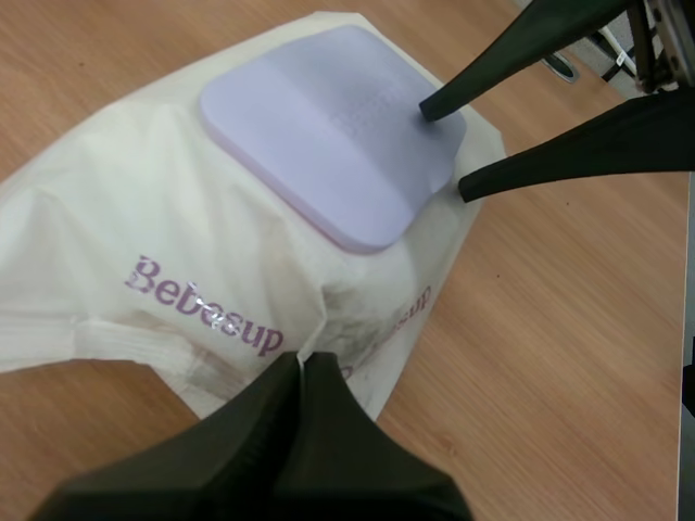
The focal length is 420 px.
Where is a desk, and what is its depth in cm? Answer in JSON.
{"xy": [566, 358], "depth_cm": 24.4}
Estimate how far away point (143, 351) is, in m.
0.126
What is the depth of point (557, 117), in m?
0.442
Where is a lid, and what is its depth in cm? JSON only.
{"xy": [325, 142], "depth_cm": 13.6}
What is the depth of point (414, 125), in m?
0.157
